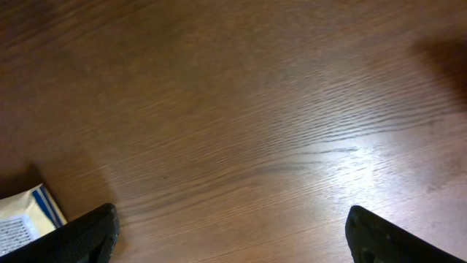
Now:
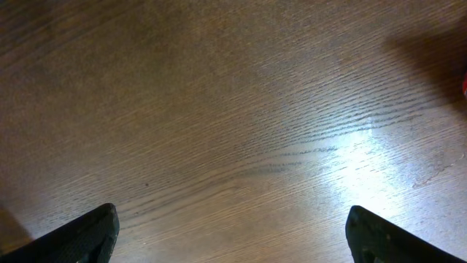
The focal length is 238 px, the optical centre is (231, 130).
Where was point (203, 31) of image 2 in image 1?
[235, 25]
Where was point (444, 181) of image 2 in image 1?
[459, 186]
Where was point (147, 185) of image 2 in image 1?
[165, 178]
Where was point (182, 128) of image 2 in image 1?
[205, 122]
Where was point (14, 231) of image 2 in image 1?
hidden
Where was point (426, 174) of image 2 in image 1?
[441, 178]
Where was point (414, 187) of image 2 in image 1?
[429, 191]
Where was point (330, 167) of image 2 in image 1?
[348, 168]
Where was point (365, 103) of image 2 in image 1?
[389, 105]
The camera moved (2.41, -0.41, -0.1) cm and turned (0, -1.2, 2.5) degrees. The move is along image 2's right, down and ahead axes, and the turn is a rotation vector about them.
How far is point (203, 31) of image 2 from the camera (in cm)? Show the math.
In image 1: (235, 25)
Lens distortion: small
With the camera's turn undone = (235, 25) rotated by (0, 1.2, -2.5) degrees = (235, 25)
Disparity in x = 235 − 203 = 32 px
Pixels from centre = 235 − 231 = 4 px
Depth = (focal length × move right − pixels from centre × move ahead) / disparity = (238 × 2.41 − 4 × (-0.1)) / 32 = (573.58 − (-0.4)) / 32 = 573.98 / 32 = 17.9 cm
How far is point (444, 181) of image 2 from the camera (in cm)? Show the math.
In image 1: (459, 186)
Lens distortion: small
With the camera's turn undone = (459, 186) rotated by (0, 1.2, -2.5) degrees = (471, 177)
Disparity in x = 471 − 444 = 27 px
Pixels from centre = 471 − 231 = 240 px
Depth = (focal length × move right − pixels from centre × move ahead) / disparity = (238 × 2.41 − 240 × (-0.1)) / 27 = (573.58 − (-24)) / 27 = 597.58 / 27 = 22.1 cm
